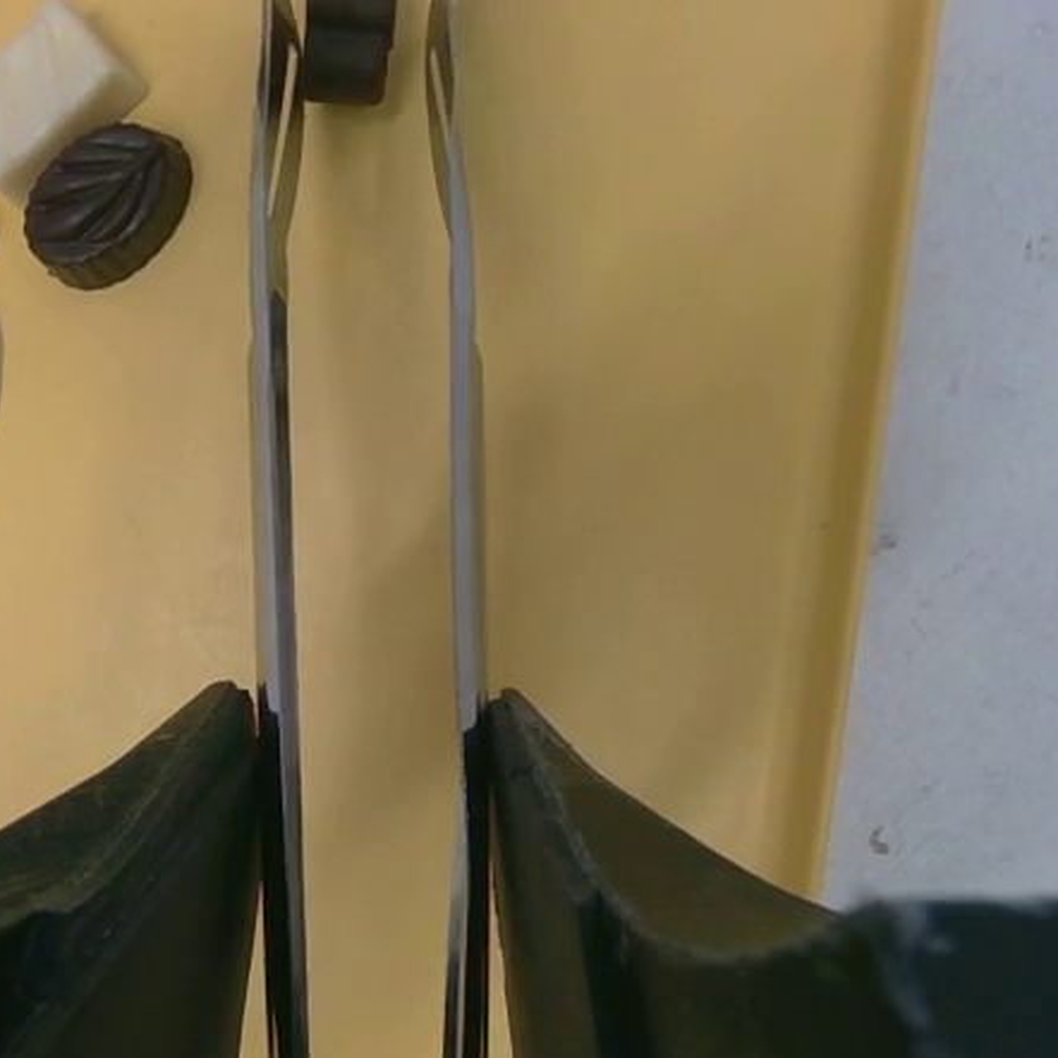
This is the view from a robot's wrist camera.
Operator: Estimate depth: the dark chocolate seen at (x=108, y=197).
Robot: 7.7 inches.
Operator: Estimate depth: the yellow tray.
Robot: 8.6 inches.
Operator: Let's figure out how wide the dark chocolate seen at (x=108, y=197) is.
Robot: 1.3 inches.
